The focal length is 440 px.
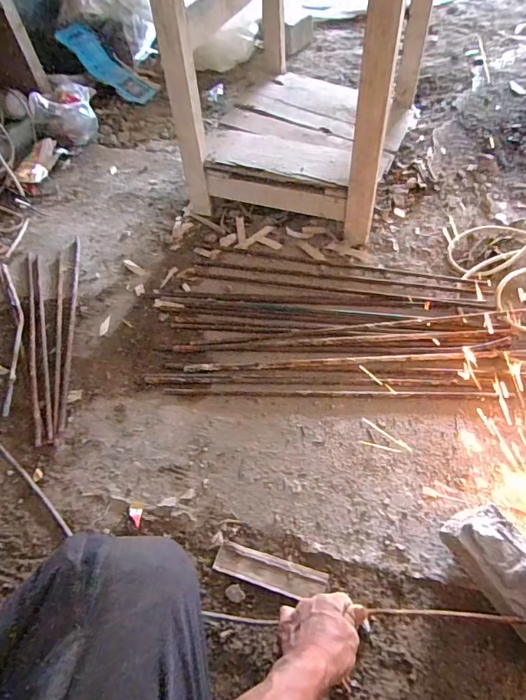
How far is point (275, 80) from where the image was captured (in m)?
1.292

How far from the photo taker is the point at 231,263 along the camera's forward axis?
103.4 centimetres

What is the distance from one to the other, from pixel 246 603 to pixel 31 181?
1.205m

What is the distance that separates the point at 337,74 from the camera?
63.48 inches

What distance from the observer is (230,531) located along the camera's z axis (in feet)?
2.190

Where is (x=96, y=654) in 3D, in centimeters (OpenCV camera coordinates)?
(-12.7, 23.2, 33.7)

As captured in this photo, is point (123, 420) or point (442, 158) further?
point (442, 158)

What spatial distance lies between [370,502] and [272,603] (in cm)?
20.3

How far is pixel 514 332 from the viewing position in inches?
32.73

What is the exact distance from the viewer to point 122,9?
1.620 metres

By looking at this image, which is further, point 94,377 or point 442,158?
point 442,158

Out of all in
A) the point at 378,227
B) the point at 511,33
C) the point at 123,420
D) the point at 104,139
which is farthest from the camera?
the point at 511,33

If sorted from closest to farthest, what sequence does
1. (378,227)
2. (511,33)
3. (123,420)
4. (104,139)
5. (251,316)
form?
(123,420) < (251,316) < (378,227) < (104,139) < (511,33)

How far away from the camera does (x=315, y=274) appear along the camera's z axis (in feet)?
3.246

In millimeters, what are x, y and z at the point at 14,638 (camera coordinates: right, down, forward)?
(-197, 228, 349)

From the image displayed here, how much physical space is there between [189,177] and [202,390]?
1.785ft

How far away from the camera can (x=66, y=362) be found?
2.912ft

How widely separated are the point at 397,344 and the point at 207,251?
506 mm

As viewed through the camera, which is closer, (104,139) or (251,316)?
(251,316)

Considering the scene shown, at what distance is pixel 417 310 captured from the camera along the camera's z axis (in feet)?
2.961

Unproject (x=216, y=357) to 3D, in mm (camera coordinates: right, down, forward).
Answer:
(-91, 14, 867)

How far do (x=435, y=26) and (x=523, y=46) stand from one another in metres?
0.393

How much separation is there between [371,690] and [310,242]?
0.854m
